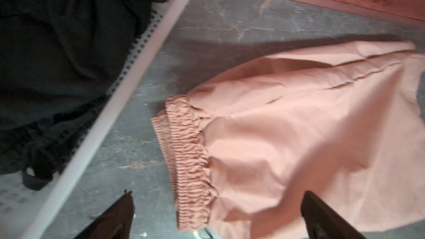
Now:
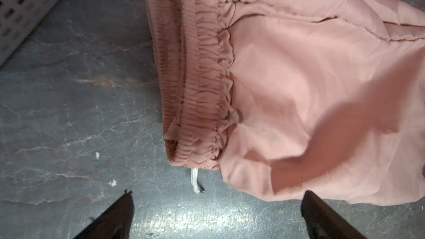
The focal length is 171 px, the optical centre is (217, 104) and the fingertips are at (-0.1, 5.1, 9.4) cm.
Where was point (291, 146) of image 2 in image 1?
[265, 200]
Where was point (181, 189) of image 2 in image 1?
[191, 238]
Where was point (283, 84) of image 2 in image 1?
[252, 152]
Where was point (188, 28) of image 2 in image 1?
[175, 142]
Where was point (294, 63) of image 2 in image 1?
[257, 135]
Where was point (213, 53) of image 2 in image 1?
[193, 153]
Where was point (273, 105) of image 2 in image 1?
[246, 171]
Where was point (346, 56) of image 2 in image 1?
[314, 106]
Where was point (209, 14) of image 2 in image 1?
[187, 129]
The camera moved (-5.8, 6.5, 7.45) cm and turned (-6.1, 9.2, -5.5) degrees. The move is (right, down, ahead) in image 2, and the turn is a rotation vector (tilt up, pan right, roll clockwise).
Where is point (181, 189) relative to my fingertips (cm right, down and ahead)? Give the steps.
Same point in image 1: (191, 238)
Lens distortion: small
With the camera's turn undone = (191, 238) rotated by (6.1, -9.2, 5.5) degrees = (153, 211)
Disparity in x = 153 − 181 = -28 px
Pixels from centre = 153 − 217 = -64 px
Depth = (focal length × move right − pixels from centre × move ahead) ÷ disparity = (171 × (-5.8) − (-64) × 7.45) ÷ (-28) = (-991.8 − (-476.8)) ÷ (-28) = -515 ÷ (-28) = 18.4 cm
Right of the camera ≈ -3.9 cm
Down from the camera ≈ 8.6 cm
Offset = (right, down, depth) − fingertips = (-3.9, 8.6, 18.4) − (-0.1, 5.1, 9.4) = (-3.8, 3.5, 9.0) cm
Is that point where the fingertips would close? no
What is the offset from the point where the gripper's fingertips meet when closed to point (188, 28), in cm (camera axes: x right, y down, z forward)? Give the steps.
Same point in image 1: (175, 142)
Lens distortion: small, but non-square pixels can throw off triangulation
Estimated depth ≈ 12.8 cm
Right of the camera ≈ -2.2 cm
Down from the camera ≈ -5.4 cm
Offset = (right, down, depth) − fingertips = (-2.2, -5.4, 12.8) − (-0.1, 5.1, 9.4) = (-2.1, -10.5, 3.4) cm
Is that point where the fingertips would close? no
